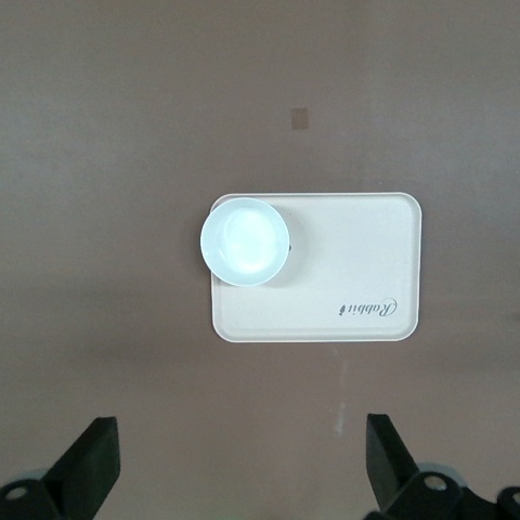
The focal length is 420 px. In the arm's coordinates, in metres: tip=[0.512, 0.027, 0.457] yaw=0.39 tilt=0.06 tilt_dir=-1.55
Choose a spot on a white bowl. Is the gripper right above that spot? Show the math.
White bowl: pixel (244, 239)
Where the gripper would land: (269, 266)
Gap right in the picture ~ -0.036 m
Gap up in the picture ~ 0.036 m
Picture right, in the arm's axes = (cos(yaw), sin(yaw)) = (cos(0.39), sin(0.39)) = (0.925, 0.380)
Picture up, in the arm's axes = (-sin(yaw), cos(yaw)) = (-0.380, 0.925)
Move = gap right * picture right + gap up * picture up = -0.036 * (0.925, 0.380) + 0.036 * (-0.380, 0.925) = (-0.047, 0.020) m
Goal = tip + move = (0.512, 0.027) + (-0.047, 0.020) = (0.465, 0.047) m
Distance to move = sqrt((-0.047)**2 + 0.020**2) = 0.051 m
Lined up (within 0.02 m)? 0.051 >= 0.02, so no
